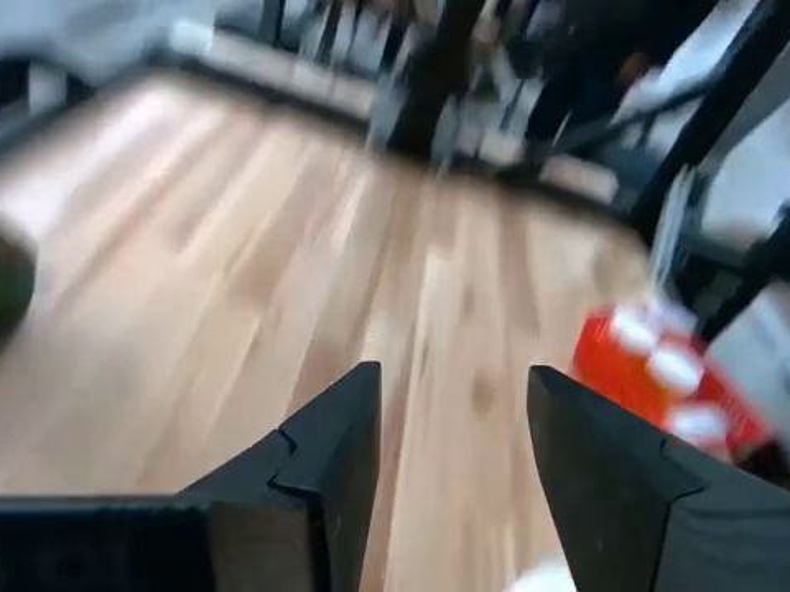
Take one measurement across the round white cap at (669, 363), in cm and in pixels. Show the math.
Physical span ~ 4.7 cm
Opposite edges: (652, 352), (700, 384)
Apparent span = sqrt((700 - 652)**2 + (384 - 352)**2) = 58 px
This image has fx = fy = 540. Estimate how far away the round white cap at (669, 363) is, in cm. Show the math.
Distance = focal length * physical span / apparent span = 540 * 4.7 / 58 = 43.8 cm
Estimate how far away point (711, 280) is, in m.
0.832
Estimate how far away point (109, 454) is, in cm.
32.4
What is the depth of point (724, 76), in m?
0.656
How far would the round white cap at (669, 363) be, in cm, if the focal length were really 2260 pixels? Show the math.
Distance = focal length * physical span / apparent span = 2260 * 4.7 / 58 = 183.1 cm
